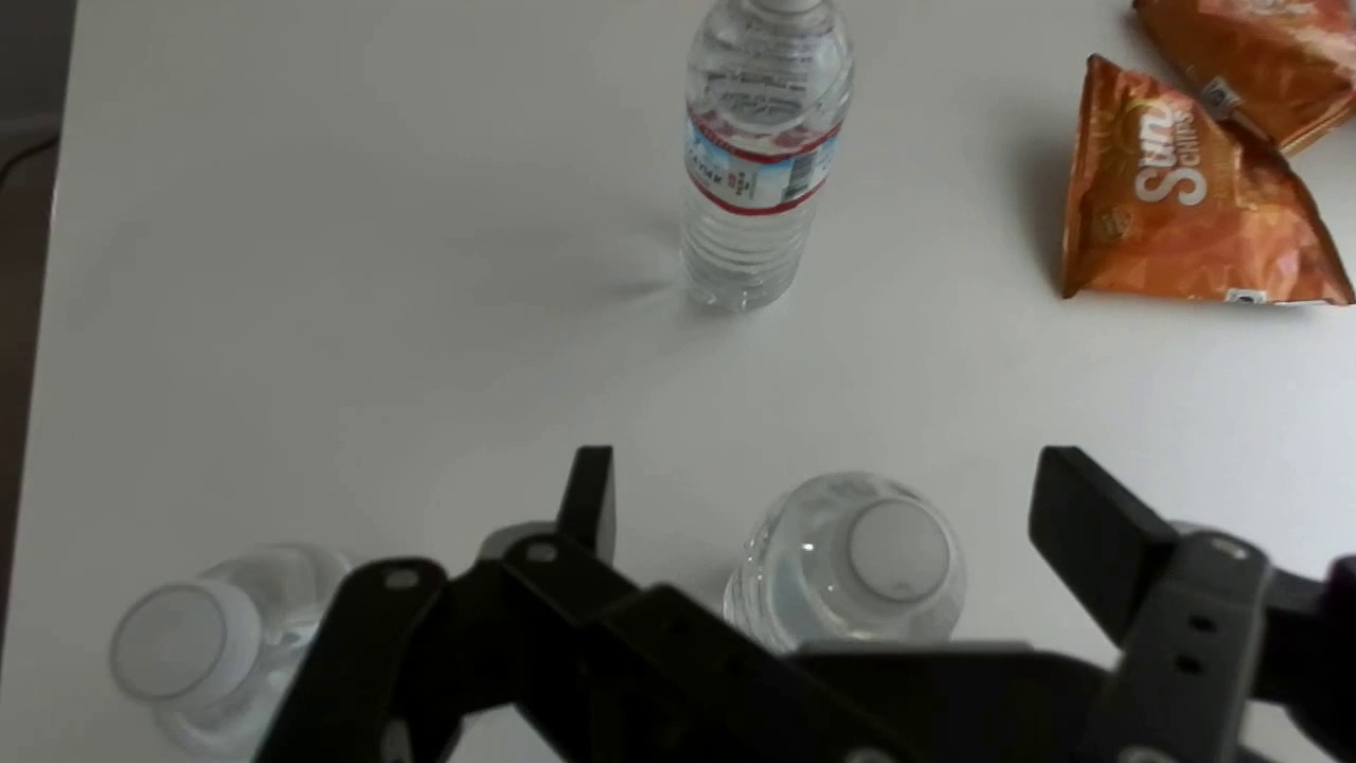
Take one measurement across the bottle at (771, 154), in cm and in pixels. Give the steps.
True size ≈ 5.8 cm
Edge pixels: (685, 152), (831, 157)
Size in the image = sqrt((831 - 685)^2 + (157 - 152)^2) = 146 px
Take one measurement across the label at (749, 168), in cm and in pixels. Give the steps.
True size ≈ 5.7 cm
Edge pixels: (687, 165), (827, 173)
Size in the image = sqrt((827 - 687)^2 + (173 - 165)^2) = 140 px
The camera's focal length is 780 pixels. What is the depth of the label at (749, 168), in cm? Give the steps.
Distance = focal length * true size / size in the image = 780 * 5.7 / 140 = 31.8 cm
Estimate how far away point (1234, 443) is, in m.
0.39
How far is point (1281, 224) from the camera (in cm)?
41.7
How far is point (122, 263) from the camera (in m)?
0.42
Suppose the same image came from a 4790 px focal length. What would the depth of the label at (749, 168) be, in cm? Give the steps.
Distance = focal length * true size / size in the image = 4790 * 5.7 / 140 = 195.0 cm
